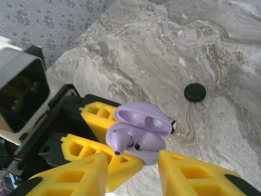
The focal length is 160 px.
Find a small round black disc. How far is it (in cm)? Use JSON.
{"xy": [195, 92], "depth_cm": 37.3}
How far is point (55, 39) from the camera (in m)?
0.65
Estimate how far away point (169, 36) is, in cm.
49.6
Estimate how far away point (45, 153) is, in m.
0.12
